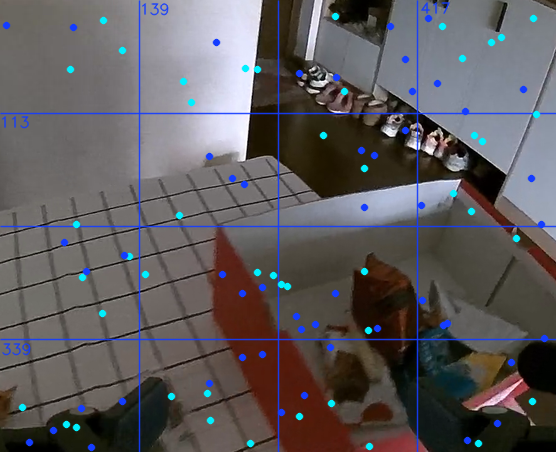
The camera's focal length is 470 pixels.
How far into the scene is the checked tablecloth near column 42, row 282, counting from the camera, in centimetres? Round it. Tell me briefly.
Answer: Maybe 44 cm.
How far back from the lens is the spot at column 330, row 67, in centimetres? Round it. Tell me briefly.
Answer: It's about 291 cm away.
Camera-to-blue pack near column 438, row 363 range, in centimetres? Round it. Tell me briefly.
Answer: I'd say 37 cm.
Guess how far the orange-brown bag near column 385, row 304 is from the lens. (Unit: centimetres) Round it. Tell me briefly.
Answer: I'd estimate 38 cm.
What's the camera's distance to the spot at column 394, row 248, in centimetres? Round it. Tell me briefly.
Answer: Roughly 50 cm.
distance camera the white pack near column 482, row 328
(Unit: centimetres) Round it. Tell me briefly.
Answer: Close to 41 cm.
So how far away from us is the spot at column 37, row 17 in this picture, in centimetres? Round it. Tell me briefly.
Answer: It's about 91 cm away.
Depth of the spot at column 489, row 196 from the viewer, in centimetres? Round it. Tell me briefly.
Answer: It's 210 cm away.
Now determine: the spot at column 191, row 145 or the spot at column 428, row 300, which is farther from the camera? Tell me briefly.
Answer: The spot at column 191, row 145 is more distant.
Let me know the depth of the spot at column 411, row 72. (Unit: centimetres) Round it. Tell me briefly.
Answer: 231 cm.
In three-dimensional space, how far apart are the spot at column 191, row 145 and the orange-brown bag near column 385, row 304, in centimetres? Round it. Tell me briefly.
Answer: Looks like 107 cm.
